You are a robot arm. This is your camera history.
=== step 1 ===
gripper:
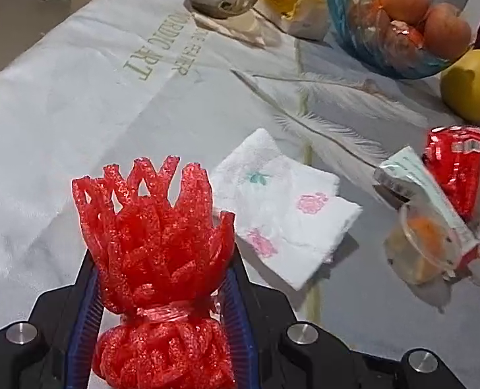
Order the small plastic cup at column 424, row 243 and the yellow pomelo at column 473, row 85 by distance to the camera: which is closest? the small plastic cup
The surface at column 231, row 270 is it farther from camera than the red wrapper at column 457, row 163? No.
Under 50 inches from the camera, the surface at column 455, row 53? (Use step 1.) Yes.
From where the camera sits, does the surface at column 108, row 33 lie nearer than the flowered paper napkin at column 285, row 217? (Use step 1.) No.
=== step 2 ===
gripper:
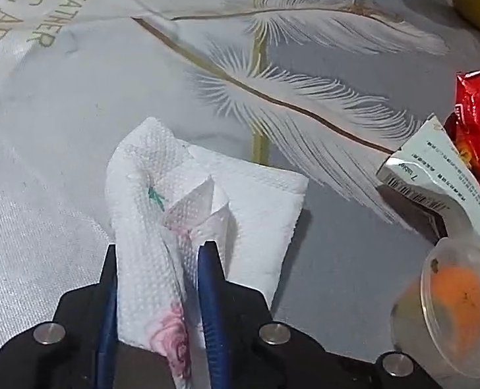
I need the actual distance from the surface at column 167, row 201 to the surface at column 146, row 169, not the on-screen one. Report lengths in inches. Best guess: 0.6 inches.
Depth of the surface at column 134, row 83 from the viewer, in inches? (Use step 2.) 7.1 inches, roughly.
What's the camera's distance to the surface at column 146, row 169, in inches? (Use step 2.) About 5.9 inches.
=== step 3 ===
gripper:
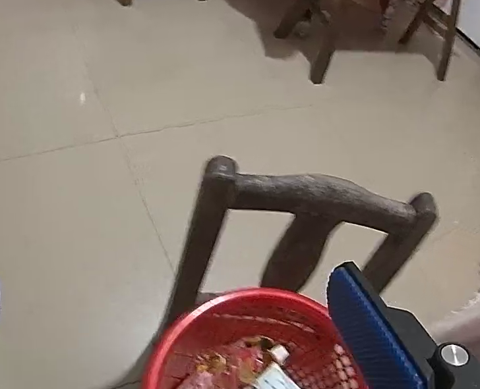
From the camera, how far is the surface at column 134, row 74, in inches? About 46.6 inches.
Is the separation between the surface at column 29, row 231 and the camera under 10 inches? No.
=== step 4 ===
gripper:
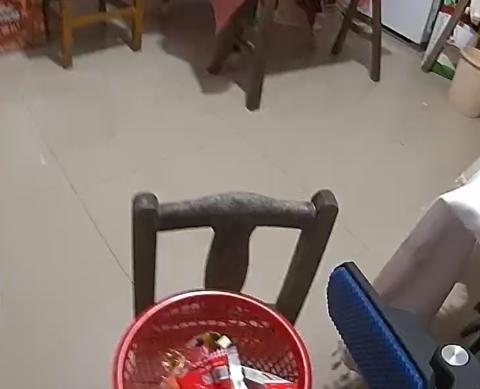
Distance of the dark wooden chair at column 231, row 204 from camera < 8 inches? No.
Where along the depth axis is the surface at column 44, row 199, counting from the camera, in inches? About 41.2 inches from the camera.
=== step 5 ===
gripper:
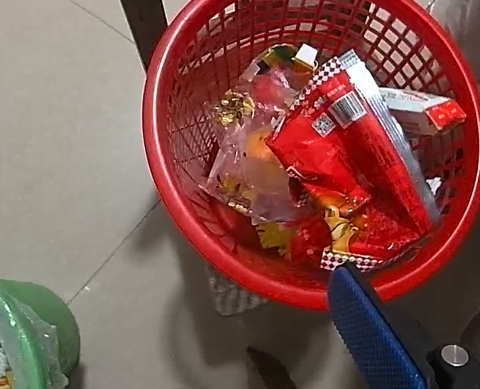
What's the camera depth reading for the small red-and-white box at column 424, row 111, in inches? The small red-and-white box at column 424, row 111 sits about 8.3 inches away.
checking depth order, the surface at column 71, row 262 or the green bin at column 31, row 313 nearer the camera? The green bin at column 31, row 313, I think.
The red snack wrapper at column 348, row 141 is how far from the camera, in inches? Depth: 8.6 inches.
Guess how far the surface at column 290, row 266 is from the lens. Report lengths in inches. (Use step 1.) About 8.5 inches from the camera.
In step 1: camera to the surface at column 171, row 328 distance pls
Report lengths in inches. That's 3.8 inches.
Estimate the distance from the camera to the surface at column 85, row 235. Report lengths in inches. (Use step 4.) It's 39.2 inches away.
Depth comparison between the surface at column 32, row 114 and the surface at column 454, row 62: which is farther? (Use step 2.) The surface at column 454, row 62 is farther.
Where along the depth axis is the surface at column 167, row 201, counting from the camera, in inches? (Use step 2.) Roughly 5.7 inches from the viewpoint.
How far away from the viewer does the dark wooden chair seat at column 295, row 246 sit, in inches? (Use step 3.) The camera is 16.8 inches from the dark wooden chair seat at column 295, row 246.
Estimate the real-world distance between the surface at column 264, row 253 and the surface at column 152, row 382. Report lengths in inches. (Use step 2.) 2.4 inches
